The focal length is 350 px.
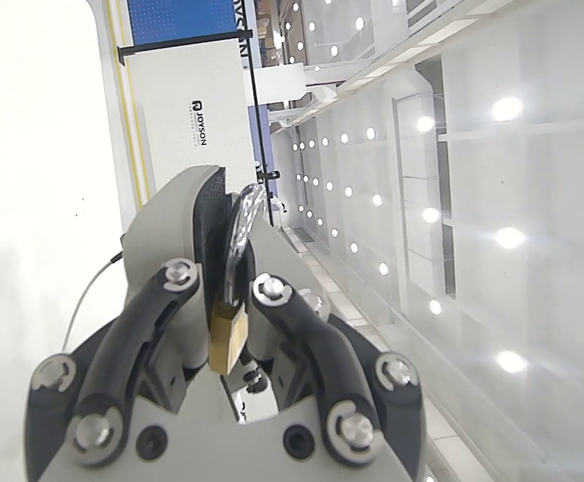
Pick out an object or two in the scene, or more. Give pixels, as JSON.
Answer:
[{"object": "steel shackle", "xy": [242, 232]}]

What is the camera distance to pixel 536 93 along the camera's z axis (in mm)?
6133

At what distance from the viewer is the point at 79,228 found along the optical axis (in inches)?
17.10

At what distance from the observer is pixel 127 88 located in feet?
9.211

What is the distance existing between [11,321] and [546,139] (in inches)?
300.55

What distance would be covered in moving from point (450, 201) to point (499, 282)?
184.4 cm

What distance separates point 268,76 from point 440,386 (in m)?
8.178

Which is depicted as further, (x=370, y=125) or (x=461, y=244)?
(x=370, y=125)

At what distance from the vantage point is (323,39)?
8.508 m

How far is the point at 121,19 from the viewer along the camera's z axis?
8.493 ft

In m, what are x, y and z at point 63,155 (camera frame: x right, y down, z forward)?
(-0.290, -0.107, 0.395)

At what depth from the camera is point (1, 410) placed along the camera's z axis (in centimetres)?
26.3

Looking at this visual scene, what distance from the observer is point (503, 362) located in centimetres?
753.2

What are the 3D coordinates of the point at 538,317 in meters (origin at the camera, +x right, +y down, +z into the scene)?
(4.327, 1.327, 6.834)

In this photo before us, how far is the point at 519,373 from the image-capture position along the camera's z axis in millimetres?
7295

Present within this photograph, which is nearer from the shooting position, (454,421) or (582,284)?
(582,284)

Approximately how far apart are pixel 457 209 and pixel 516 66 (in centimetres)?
286.9

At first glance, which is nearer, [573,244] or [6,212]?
[6,212]
